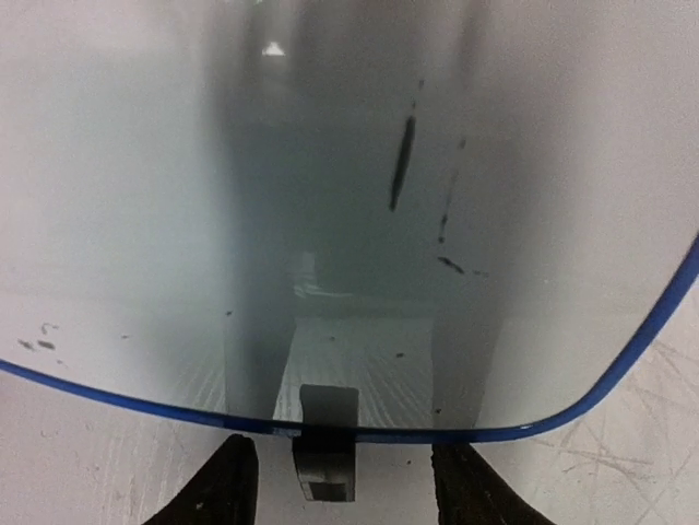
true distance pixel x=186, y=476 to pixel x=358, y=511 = 5.5cm
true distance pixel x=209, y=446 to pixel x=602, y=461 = 13.5cm
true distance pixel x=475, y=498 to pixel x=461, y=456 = 1.3cm
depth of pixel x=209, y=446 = 10.3cm
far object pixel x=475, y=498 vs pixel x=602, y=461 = pixel x=602, y=461
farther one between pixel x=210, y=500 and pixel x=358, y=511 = pixel x=358, y=511
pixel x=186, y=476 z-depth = 9.9cm
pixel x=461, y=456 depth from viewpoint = 7.8cm
